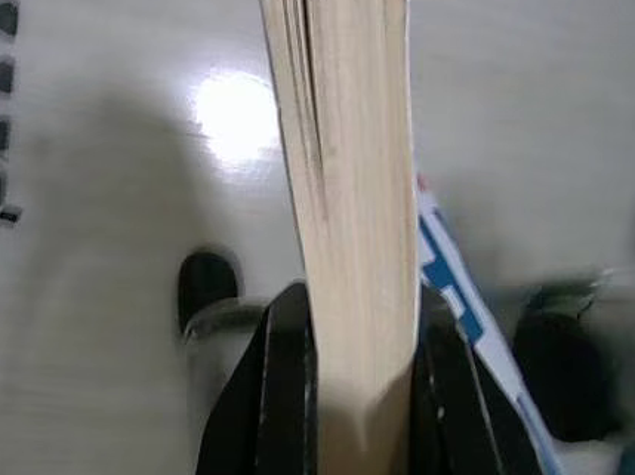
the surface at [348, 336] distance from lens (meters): 0.08
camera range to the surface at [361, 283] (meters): 0.08
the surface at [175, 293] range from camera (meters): 0.60
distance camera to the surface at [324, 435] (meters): 0.08
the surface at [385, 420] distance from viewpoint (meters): 0.08
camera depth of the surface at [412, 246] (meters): 0.08
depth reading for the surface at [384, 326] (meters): 0.08
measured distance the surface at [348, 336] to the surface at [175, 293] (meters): 0.54
